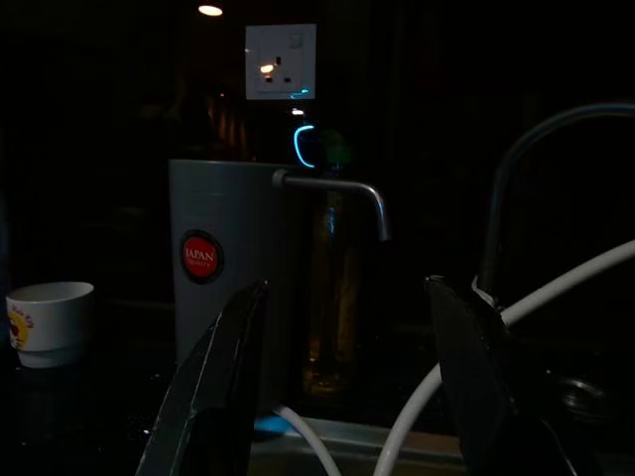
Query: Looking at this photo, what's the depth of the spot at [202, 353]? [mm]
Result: The camera is 75 mm from the spot at [202, 353].
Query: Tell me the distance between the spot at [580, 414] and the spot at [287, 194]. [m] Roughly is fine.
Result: That's roughly 0.36 m.
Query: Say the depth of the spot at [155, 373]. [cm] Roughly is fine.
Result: The camera is 45 cm from the spot at [155, 373].
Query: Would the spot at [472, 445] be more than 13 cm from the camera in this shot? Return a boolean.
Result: false
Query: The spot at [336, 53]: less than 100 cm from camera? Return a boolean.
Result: true
